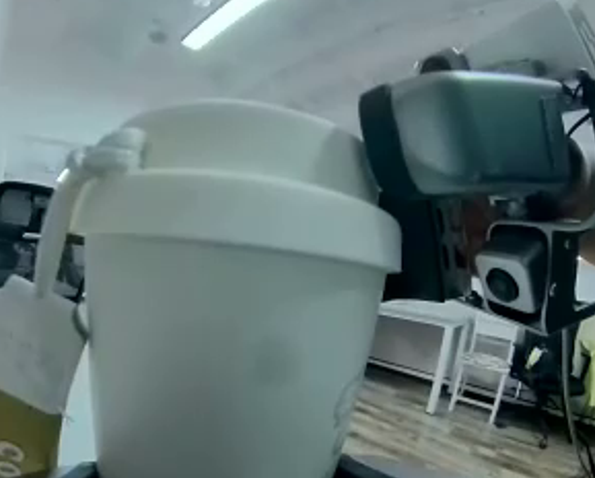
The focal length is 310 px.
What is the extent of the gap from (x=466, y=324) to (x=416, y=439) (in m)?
1.340

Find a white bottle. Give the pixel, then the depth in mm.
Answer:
(223, 406), 45 mm

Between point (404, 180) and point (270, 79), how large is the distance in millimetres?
4155

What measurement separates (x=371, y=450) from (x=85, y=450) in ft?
5.816

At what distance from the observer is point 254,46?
315.6cm

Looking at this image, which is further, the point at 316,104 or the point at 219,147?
the point at 316,104

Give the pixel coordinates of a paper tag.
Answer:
(38, 376)

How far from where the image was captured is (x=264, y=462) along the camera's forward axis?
47 mm

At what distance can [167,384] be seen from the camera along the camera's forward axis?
0.044 metres

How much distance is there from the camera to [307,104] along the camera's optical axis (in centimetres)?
427.8

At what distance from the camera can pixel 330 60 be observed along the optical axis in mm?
3454

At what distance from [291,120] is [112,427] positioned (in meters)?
0.067

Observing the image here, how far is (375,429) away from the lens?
5.908ft

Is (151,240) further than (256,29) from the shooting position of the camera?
No

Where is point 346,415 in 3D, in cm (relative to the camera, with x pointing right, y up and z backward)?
(1.2, -3.6, -6.0)

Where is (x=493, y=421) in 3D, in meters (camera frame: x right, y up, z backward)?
(1.644, -1.322, -2.129)

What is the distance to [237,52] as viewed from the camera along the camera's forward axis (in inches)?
126.53

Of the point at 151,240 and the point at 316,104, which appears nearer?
the point at 151,240

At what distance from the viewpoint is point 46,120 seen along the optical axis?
237.9cm
